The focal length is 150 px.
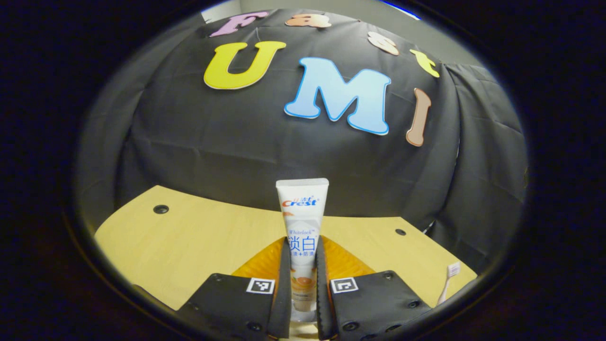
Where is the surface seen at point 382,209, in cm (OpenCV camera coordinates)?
(35.3, 17.6, 58.6)

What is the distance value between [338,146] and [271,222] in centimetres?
35.5

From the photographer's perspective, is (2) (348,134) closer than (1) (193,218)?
No

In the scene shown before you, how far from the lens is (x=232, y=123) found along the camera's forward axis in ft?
1.406

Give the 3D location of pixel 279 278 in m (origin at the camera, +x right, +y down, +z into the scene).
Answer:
(-0.015, 0.073, 0.072)

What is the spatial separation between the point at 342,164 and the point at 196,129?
21.09 inches

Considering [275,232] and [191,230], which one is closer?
[191,230]

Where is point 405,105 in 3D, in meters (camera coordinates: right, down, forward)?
(0.433, -0.330, 0.466)

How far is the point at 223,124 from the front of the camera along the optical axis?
42.5 centimetres

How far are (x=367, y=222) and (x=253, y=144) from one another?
53.6 cm

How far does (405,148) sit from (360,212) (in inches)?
14.27

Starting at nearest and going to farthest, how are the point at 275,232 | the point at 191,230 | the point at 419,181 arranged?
1. the point at 191,230
2. the point at 275,232
3. the point at 419,181

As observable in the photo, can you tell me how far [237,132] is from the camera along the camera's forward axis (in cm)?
43.9

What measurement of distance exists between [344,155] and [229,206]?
44.6 cm

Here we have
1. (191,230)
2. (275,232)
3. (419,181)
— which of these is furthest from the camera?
(419,181)

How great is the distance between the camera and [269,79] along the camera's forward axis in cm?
39.7

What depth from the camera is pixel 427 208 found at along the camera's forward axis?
50.8cm

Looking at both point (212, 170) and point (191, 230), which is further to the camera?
point (212, 170)

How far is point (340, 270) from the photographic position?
0.263ft

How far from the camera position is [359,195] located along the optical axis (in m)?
0.552

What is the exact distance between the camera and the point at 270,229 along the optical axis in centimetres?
40.5

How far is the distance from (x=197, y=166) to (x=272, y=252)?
506 mm

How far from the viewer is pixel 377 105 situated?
458 millimetres
